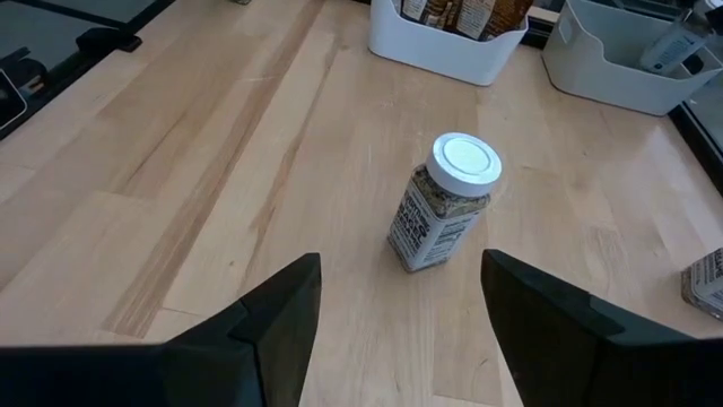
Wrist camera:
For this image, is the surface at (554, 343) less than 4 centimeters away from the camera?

no

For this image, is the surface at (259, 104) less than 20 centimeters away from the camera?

no

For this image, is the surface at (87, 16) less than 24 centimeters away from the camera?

no

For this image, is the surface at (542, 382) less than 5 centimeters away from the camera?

no

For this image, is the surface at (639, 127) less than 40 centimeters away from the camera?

no

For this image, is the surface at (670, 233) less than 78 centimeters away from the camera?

yes

